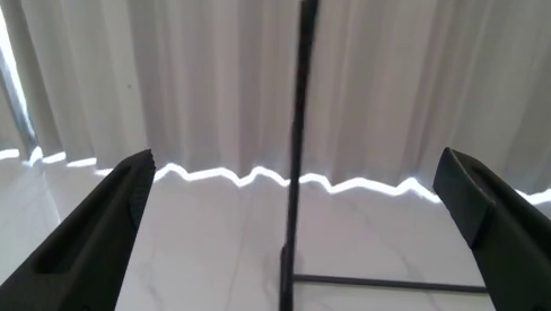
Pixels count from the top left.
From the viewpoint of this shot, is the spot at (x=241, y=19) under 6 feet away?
yes

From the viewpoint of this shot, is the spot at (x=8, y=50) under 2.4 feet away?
no

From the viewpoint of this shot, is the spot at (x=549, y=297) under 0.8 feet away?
yes

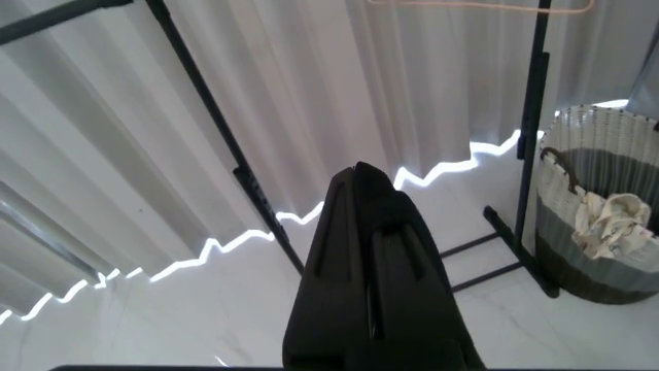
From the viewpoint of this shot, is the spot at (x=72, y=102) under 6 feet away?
yes

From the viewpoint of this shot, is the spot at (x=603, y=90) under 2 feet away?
no

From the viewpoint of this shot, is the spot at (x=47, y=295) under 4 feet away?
no

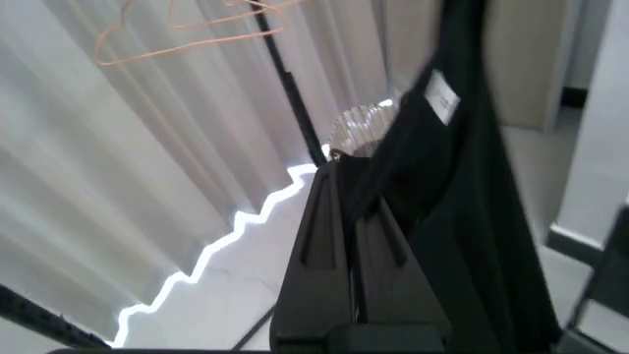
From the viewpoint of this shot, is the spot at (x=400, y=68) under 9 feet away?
yes

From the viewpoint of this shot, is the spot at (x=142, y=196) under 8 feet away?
yes

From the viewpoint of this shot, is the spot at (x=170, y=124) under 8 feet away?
yes

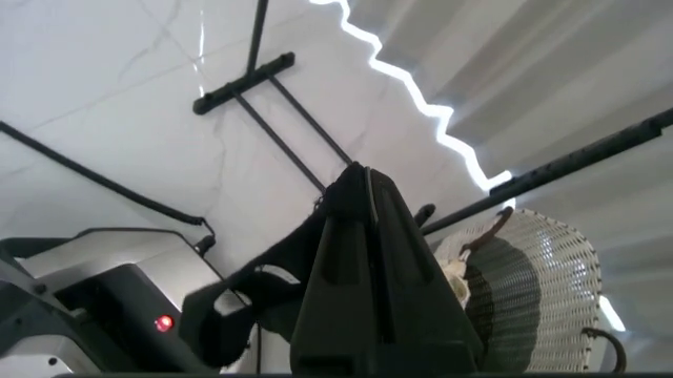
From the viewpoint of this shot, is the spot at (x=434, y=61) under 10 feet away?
yes

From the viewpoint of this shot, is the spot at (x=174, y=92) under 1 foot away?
no

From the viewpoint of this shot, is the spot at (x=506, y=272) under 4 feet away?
yes

